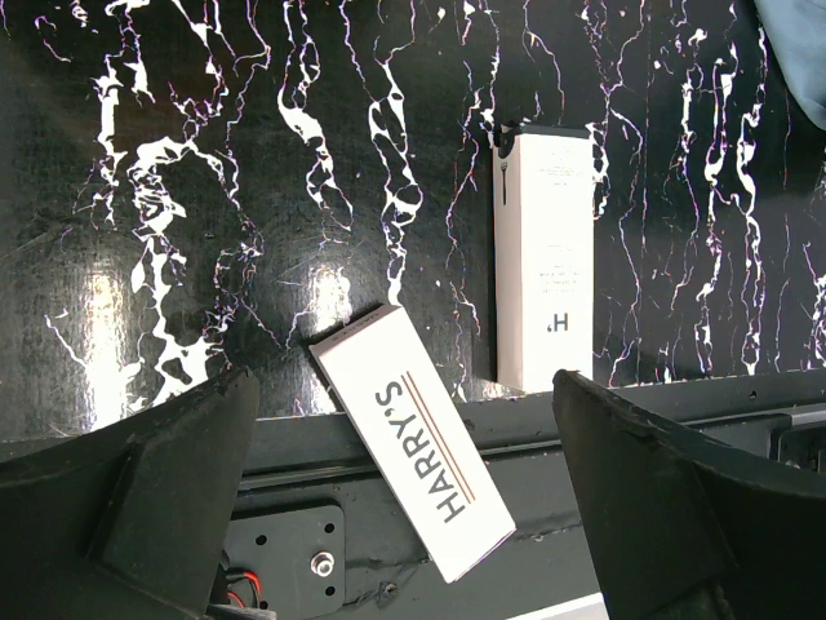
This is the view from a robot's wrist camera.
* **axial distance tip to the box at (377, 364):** 3.2 inches.
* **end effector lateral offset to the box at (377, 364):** Left: 0.8 inches.
